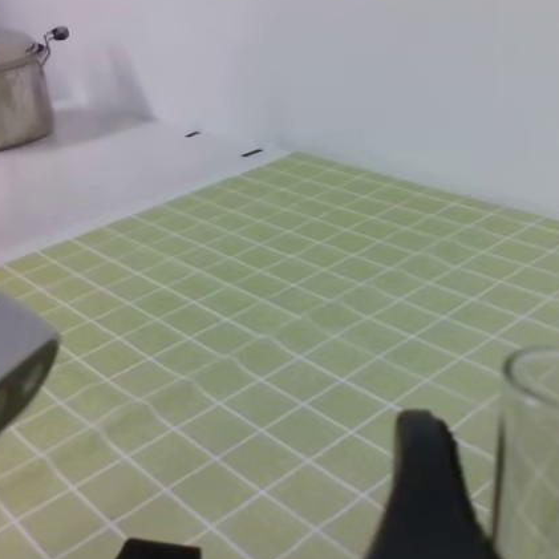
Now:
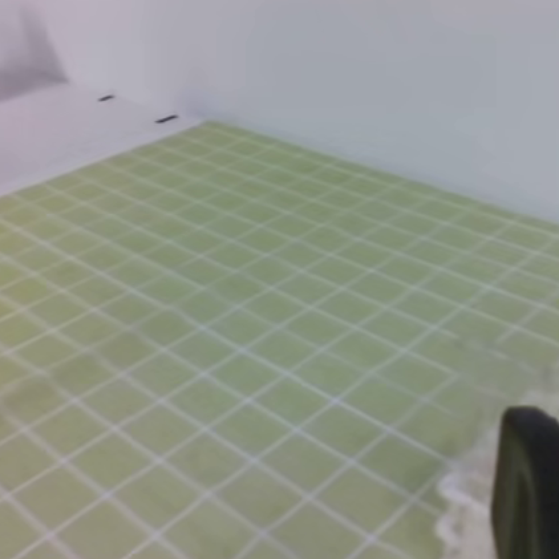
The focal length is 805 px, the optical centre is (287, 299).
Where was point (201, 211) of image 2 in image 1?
[292, 241]
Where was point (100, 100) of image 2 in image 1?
[186, 136]
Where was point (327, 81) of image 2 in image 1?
[418, 109]
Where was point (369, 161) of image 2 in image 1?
[463, 189]
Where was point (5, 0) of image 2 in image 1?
[96, 43]
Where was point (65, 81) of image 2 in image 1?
[153, 119]
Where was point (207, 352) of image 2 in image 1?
[306, 382]
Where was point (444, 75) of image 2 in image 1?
[544, 98]
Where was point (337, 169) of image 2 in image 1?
[430, 197]
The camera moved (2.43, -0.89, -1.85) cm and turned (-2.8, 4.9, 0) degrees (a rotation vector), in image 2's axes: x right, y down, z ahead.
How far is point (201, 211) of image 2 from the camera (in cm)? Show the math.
Same point in image 1: (292, 241)
Lens distortion: small
Without the rotation = (292, 241) rotated by (2.8, -4.9, 0) degrees = (223, 201)
Parallax in x = 223 - 201 = 22 px
Pixels from centre = 223 - 287 = -64 px
Depth = (focal length * move right - pixels from centre * move ahead) / parallax = (805 * 2.43 - (-64) * (-1.85)) / 22 = (1956.15 - 118.4) / 22 = 1837.75 / 22 = 83.5 cm
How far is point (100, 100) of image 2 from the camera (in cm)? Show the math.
Same point in image 1: (186, 136)
Lens distortion: small
Without the rotation = (186, 136) rotated by (2.8, -4.9, 0) degrees = (114, 92)
Parallax in x = 114 - 100 = 14 px
Pixels from centre = 114 - 287 = -173 px
Depth = (focal length * move right - pixels from centre * move ahead) / parallax = (805 * 2.43 - (-173) * (-1.85)) / 14 = (1956.15 - 320.05) / 14 = 1636.1 / 14 = 116.9 cm
